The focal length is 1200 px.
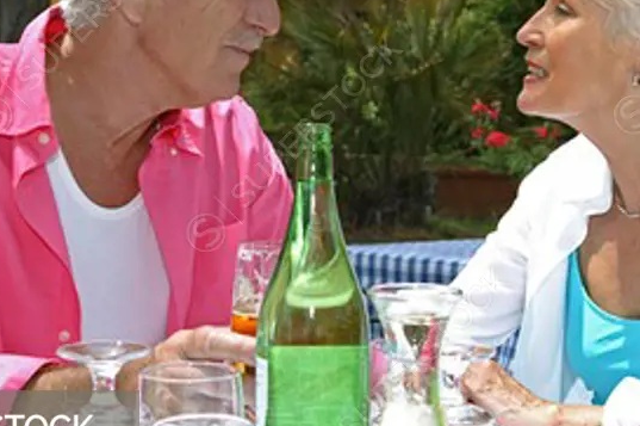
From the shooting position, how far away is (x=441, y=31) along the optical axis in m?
8.94

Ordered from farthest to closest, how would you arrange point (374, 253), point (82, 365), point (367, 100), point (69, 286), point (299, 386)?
point (367, 100) > point (374, 253) > point (69, 286) > point (82, 365) > point (299, 386)

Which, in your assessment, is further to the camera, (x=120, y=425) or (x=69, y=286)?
(x=69, y=286)

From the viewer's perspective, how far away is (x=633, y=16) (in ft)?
6.34

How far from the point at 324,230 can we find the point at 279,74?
8195 millimetres

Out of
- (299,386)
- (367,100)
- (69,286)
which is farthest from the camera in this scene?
(367,100)

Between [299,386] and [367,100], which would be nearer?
[299,386]

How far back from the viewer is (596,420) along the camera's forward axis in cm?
145

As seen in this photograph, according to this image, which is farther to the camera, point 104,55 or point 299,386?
point 104,55

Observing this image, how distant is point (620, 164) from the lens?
2.03 m

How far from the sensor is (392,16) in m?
9.78

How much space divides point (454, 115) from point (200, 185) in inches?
289

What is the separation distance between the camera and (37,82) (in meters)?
1.83

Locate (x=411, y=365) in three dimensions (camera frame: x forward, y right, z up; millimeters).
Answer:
(1004, 77, -127)

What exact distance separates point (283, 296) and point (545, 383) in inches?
35.2

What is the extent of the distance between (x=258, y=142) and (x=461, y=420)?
32.8 inches

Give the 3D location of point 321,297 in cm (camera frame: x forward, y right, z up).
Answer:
(117, 0, -8)

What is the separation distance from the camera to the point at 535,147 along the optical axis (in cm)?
960

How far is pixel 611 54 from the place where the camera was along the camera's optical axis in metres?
1.97

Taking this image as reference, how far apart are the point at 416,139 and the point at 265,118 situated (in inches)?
47.0

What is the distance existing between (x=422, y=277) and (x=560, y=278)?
74.4 inches

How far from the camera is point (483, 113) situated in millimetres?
9320

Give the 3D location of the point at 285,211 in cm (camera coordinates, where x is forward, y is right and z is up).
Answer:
(205, -6, 0)
